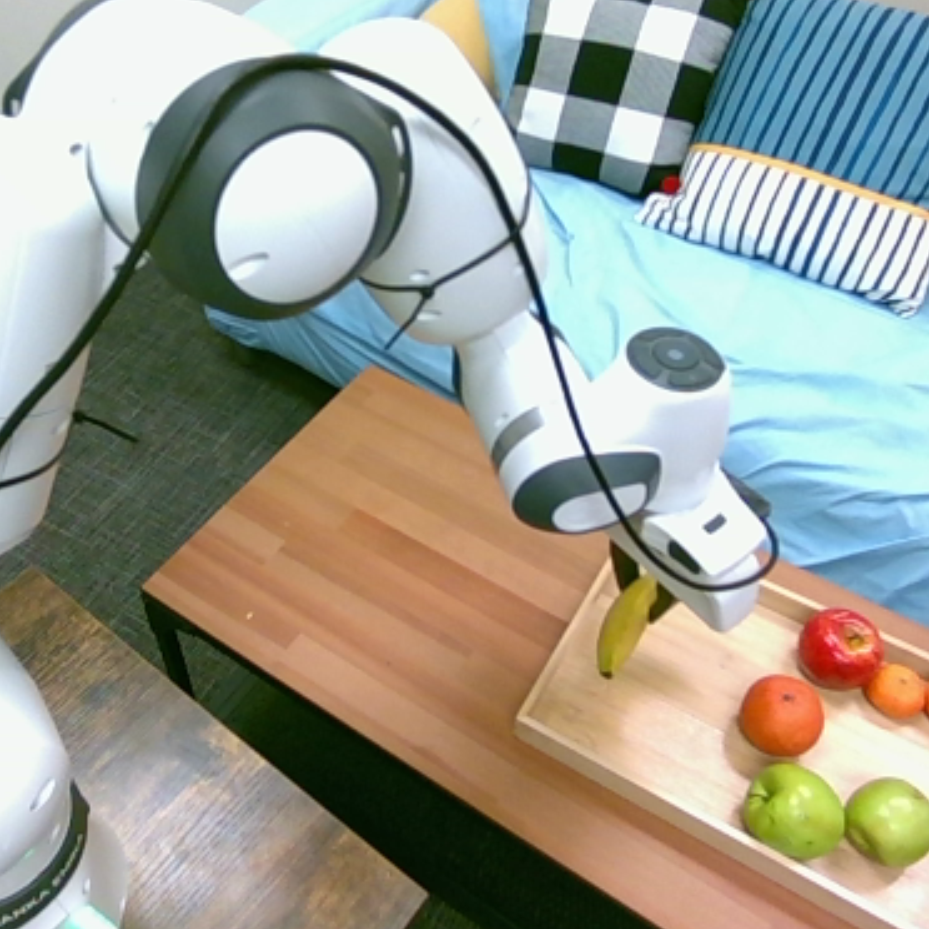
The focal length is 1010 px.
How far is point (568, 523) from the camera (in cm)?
73.3
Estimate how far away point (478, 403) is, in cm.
78.9
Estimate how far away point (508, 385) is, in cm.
77.4
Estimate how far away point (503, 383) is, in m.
0.777
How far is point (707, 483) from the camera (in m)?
0.787
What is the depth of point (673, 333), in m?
0.736
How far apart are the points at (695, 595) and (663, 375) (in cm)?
23.8
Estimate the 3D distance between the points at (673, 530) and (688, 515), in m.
0.017
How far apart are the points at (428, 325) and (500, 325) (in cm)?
4.0
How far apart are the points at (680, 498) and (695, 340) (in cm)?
13.0
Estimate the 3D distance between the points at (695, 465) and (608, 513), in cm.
8.0
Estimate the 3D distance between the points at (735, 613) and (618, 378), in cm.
24.7
